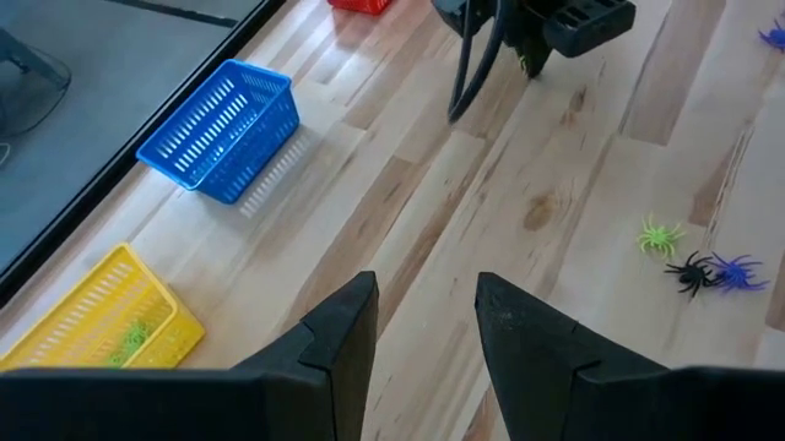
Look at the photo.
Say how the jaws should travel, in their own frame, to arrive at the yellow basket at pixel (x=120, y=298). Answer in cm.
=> left: 27.0; down: 13.7; forward: 22.7
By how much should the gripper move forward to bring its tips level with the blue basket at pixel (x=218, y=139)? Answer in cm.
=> 38.7
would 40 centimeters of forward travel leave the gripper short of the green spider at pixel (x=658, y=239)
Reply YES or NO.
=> NO
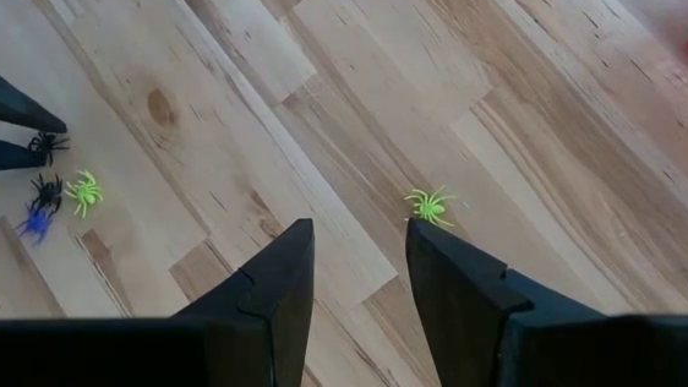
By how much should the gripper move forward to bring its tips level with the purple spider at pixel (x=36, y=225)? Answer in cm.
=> 17.9
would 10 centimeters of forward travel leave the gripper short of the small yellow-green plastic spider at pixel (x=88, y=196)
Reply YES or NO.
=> YES
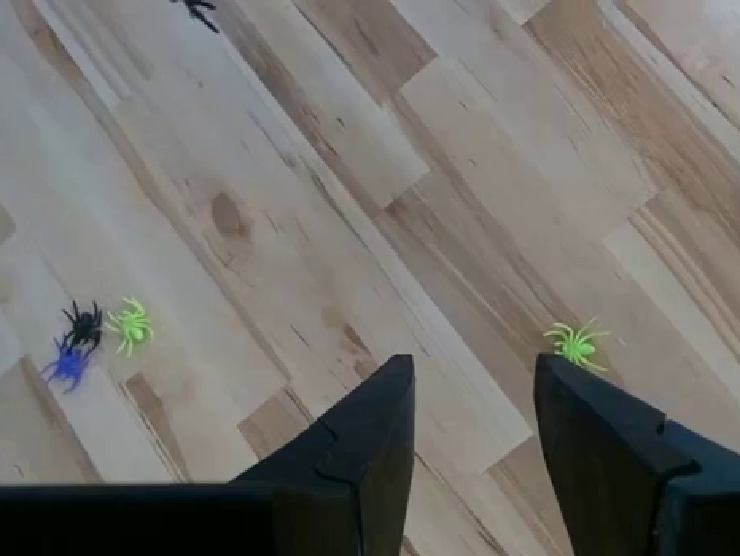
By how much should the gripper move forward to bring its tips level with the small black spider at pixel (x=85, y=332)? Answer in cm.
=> 18.9
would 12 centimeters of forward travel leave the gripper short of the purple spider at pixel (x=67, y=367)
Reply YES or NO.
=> YES
